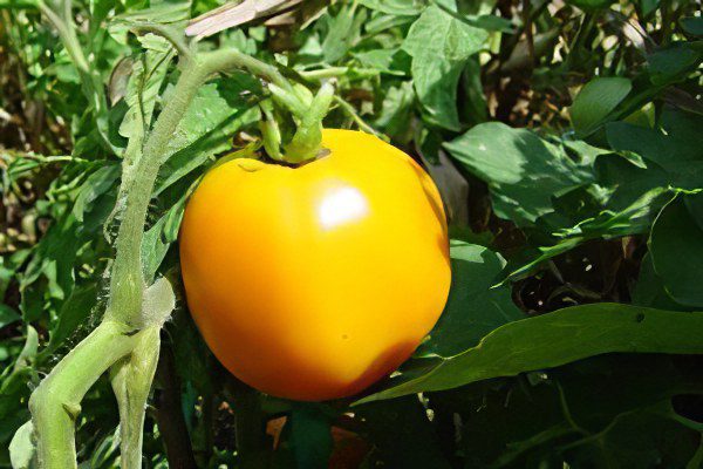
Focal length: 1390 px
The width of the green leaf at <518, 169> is 1.2 inches.
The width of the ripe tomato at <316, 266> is 3.1 inches.
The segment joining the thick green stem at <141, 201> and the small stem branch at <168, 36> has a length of 1.8 inches.
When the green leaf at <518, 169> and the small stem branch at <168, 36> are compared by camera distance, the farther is the green leaf.
